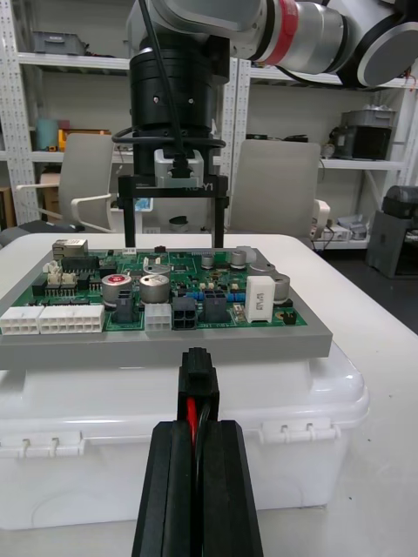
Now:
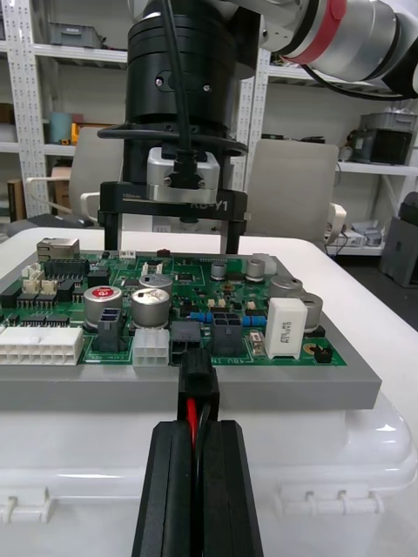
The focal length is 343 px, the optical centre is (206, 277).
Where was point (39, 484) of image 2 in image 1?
[75, 428]
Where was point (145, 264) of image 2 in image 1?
[145, 258]
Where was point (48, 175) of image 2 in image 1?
[36, 182]
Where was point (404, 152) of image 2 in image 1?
[384, 148]
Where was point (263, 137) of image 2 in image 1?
[247, 137]
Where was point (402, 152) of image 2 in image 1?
[383, 148]
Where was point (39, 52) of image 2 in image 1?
[23, 61]
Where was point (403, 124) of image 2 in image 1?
[382, 121]
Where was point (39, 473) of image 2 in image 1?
[75, 418]
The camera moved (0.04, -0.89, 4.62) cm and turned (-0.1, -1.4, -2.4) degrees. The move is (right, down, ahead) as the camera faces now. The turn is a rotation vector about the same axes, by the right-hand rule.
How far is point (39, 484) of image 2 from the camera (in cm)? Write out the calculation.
In image 1: (75, 428)
Lens distortion: small
Without the rotation = (75, 428) rotated by (0.1, 1.4, 2.4) degrees = (79, 421)
Disparity in y = 421 - 484 = -63 px
Pixels from centre = 421 - 277 = 144 px
Depth = (focal length · move down - pixels from centre · move ahead) / disparity = (343 · (-0.89) - 144 · 4.62) / (-63) = (-305.27 - 665.28) / (-63) = -970.55 / (-63) = 15.4 cm
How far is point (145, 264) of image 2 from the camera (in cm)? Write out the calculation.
In image 1: (145, 258)
Lens distortion: small
Without the rotation = (145, 258) rotated by (0.1, 1.4, 2.4) degrees = (154, 255)
Disparity in x = 154 - 145 = 9 px, too small to triangulate
Estimated depth ≈ 24.8 cm
